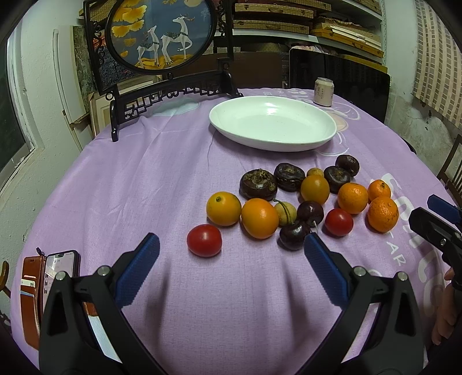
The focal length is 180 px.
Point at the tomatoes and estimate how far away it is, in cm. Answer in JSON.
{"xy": [204, 240], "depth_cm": 14.4}
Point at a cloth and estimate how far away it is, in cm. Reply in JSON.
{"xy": [173, 179], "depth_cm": 24.3}
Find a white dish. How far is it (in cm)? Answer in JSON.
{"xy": [273, 123], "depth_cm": 35.6}
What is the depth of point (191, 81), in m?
0.450
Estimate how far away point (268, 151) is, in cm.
28.2
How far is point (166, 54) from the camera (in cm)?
36.1
